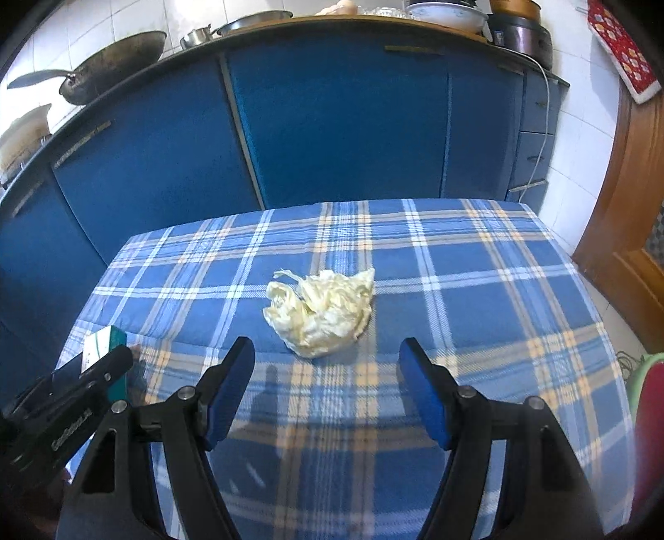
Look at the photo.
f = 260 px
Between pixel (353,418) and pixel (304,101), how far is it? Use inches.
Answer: ~18.0in
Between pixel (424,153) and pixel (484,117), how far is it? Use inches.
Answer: ~9.8in
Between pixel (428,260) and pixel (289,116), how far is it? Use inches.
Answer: ~14.1in
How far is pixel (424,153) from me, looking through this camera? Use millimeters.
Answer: ~528mm
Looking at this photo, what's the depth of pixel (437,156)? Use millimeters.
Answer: ~547mm
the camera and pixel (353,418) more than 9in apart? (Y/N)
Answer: N
